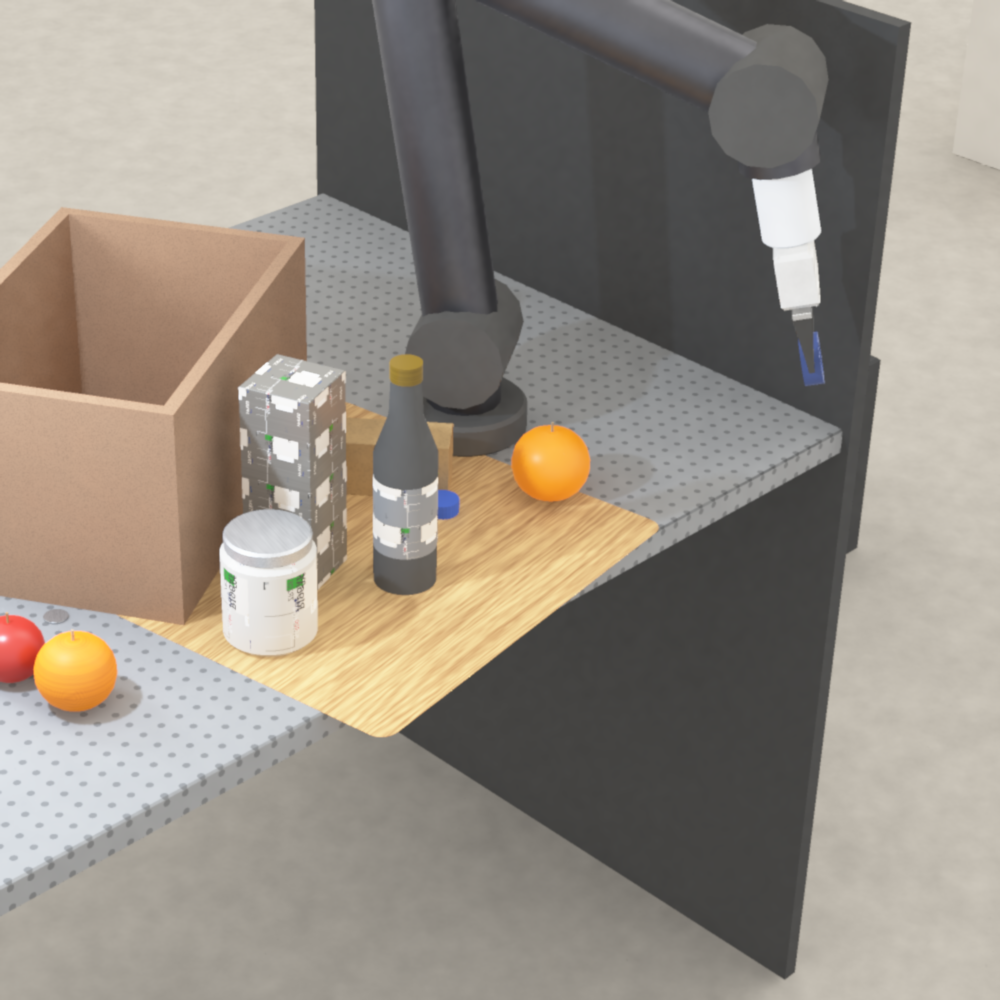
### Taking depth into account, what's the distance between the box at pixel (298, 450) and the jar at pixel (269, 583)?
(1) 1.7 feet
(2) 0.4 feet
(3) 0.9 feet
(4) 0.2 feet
2

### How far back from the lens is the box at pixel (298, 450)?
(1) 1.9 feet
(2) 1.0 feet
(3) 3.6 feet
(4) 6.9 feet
4

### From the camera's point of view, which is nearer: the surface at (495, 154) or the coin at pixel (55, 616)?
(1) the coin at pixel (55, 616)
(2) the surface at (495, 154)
1

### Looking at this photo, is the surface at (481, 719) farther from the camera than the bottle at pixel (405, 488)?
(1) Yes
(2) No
1

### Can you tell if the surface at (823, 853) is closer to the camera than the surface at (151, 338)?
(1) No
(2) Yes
1

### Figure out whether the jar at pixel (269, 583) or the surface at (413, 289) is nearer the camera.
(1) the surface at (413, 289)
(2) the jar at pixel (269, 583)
2

